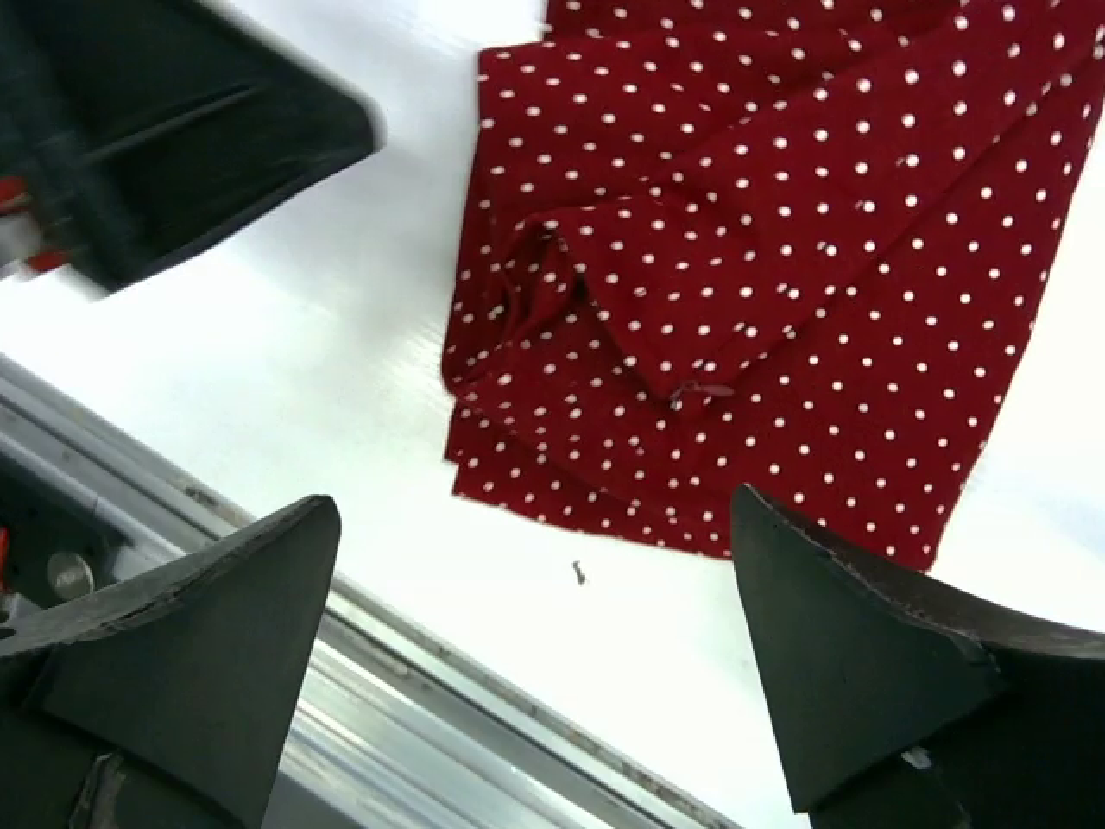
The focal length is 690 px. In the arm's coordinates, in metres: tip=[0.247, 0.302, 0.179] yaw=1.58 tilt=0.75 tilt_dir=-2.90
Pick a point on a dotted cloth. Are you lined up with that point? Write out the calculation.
Dotted cloth: at (762, 225)
Where the gripper would land if lowered straight down: (611, 422)
Error right in the image ≈ 0.055 m
Error up in the image ≈ 0.071 m
Image right, in the arm's axes = (cos(yaw), sin(yaw)) = (cos(1.58), sin(1.58)) = (-0.009, 1.000)
Image up, in the arm's axes = (-sin(yaw), cos(yaw)) = (-1.000, -0.009)
Move = error right × image right + error up × image up = 0.055 × (-0.009, 1.000) + 0.071 × (-1.000, -0.009) = (-0.071, 0.054) m
Goal = tip + move = (0.247, 0.302) + (-0.071, 0.054) = (0.176, 0.356) m
Length of the move = √((-0.071)² + 0.054²) = 0.089 m
Lined up (within 0.02 m)? 0.089 ≥ 0.02, so no
